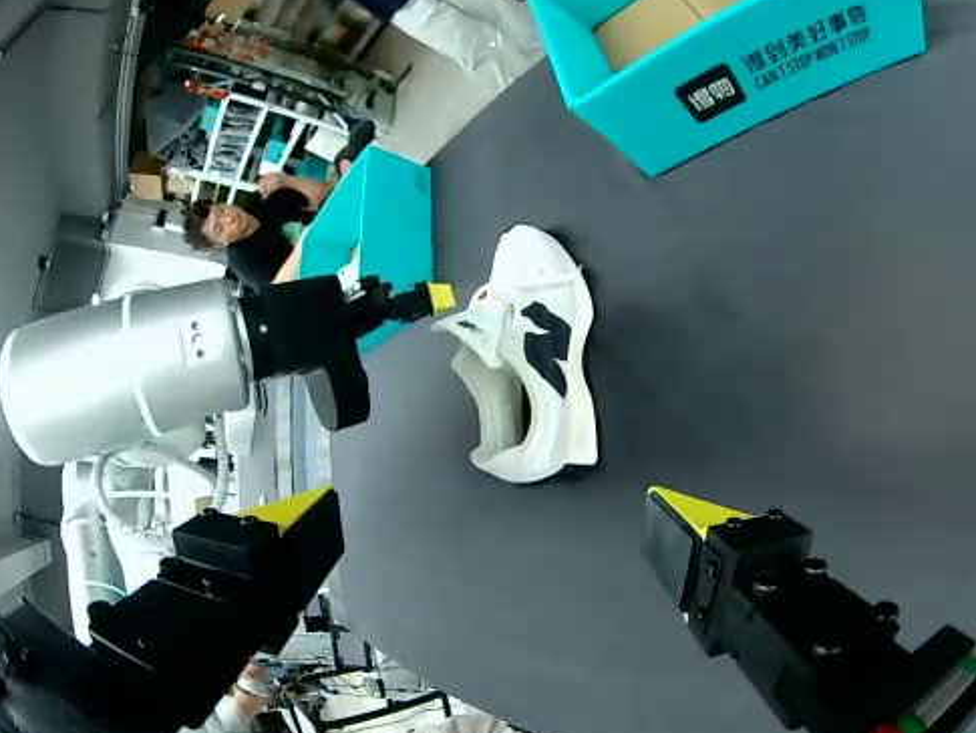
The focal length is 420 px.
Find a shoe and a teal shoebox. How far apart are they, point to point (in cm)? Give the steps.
Shoe: pixel (524, 327), depth ≈ 41.0 cm
Teal shoebox: pixel (375, 218), depth ≈ 64.9 cm
Offset across the image ≈ 29.0 cm
Depth offset = 64.9 - 41.0 = 23.9 cm
Total distance = sqrt(offset across the image^2 + depth offset^2) = sqrt(29.0^2 + 23.9^2) = 37.6 cm
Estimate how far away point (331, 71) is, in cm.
283.4
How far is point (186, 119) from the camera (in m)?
2.339
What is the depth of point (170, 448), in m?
0.225
